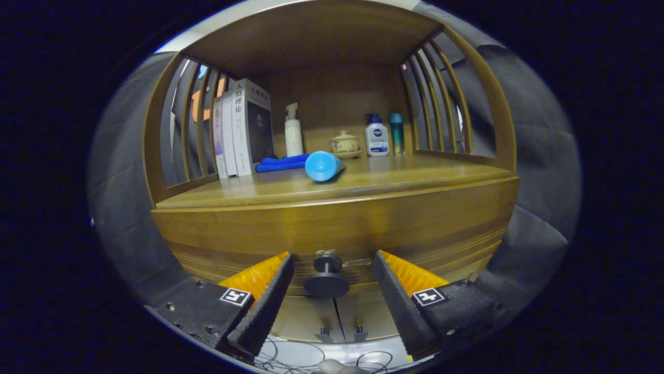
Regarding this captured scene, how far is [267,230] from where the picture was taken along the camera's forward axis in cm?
13.4

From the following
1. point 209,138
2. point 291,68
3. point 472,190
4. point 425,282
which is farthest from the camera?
point 291,68

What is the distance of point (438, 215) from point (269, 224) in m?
0.15

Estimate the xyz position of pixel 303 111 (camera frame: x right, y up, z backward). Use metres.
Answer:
(-0.095, 0.255, -0.429)

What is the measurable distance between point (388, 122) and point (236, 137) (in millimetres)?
417

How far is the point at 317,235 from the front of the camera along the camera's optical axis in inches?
5.35

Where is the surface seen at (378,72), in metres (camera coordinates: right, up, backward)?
(0.134, 0.425, -0.390)

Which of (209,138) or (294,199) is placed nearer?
(294,199)

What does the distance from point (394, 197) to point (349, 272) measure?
9.6 cm

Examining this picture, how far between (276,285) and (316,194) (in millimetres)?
87

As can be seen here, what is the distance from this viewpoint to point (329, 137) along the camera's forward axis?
459 mm

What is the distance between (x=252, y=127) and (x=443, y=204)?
1.323ft

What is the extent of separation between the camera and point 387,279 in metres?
0.10

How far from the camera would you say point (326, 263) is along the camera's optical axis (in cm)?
13.4

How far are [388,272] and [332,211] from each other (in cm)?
6.9

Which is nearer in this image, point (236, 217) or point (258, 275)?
point (258, 275)

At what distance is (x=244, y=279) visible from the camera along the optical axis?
0.09m

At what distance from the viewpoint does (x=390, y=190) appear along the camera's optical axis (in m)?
0.13

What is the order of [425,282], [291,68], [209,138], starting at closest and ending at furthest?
[425,282] → [209,138] → [291,68]

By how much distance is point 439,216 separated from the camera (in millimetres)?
135

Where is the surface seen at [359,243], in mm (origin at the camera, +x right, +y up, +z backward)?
(20, -55, -139)

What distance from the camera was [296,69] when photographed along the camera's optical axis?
1.239 feet

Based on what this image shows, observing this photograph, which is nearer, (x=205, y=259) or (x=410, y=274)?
(x=410, y=274)
